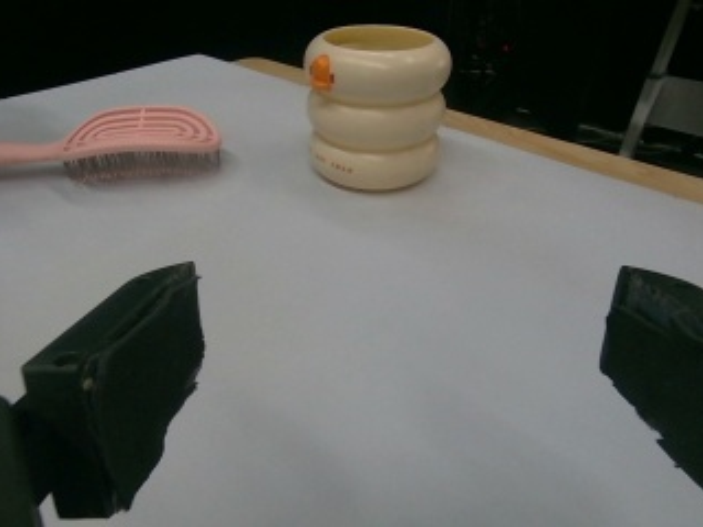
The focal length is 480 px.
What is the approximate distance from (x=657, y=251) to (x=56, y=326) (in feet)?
1.169

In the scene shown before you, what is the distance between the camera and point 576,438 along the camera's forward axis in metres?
0.199

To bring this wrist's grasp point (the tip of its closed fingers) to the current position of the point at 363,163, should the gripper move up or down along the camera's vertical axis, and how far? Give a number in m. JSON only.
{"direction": "up", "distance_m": 0.079}

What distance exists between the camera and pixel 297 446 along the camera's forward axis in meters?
0.194

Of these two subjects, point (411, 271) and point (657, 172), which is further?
point (657, 172)

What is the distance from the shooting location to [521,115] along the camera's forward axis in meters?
2.084

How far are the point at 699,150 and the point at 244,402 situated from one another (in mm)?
2097

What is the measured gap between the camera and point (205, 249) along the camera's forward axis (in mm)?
300

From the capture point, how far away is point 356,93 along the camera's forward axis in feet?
1.012

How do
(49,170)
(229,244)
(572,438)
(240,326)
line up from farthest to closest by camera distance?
1. (49,170)
2. (229,244)
3. (240,326)
4. (572,438)

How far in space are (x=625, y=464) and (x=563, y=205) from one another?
0.674ft

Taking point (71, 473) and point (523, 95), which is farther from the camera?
point (523, 95)

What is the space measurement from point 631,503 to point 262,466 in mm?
141

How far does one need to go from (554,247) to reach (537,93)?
1.749 m

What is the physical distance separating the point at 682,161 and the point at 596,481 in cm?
199.1

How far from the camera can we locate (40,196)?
34.8 cm

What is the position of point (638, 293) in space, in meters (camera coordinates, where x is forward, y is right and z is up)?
(0.081, 0.049, -0.005)

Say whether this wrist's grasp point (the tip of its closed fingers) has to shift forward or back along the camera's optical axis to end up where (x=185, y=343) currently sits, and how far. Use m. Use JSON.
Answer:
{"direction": "back", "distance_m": 0.029}

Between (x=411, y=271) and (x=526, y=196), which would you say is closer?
(x=411, y=271)

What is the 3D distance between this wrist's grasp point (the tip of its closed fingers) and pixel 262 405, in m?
0.121

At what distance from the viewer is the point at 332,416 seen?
206 mm

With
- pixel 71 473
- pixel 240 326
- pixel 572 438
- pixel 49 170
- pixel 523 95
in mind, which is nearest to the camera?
pixel 71 473

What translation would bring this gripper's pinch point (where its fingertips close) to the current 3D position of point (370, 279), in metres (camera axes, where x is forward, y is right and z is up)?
(0.166, 0.002, -0.001)

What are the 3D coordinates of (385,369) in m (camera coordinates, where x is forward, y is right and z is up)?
(0.227, 0.016, -0.051)

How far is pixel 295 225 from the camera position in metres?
0.323

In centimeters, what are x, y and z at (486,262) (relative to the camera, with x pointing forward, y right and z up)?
(29.3, 8.3, 0.1)

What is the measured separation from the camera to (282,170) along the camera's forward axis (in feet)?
1.265
